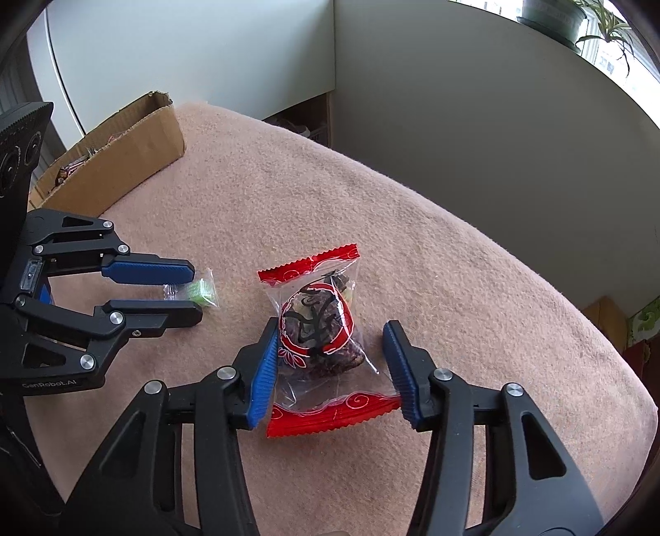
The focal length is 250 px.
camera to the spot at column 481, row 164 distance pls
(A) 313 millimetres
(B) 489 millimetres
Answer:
(B) 489 millimetres
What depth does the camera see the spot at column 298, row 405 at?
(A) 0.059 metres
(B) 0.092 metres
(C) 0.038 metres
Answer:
(B) 0.092 metres
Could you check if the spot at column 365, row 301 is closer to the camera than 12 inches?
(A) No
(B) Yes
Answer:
(B) Yes
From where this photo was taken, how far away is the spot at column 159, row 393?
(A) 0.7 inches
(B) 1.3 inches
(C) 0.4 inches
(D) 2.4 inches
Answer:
(D) 2.4 inches
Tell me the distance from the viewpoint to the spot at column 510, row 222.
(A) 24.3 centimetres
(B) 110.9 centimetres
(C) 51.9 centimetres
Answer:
(C) 51.9 centimetres
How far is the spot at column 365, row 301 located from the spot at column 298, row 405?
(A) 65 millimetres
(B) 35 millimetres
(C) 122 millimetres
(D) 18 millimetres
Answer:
(A) 65 millimetres
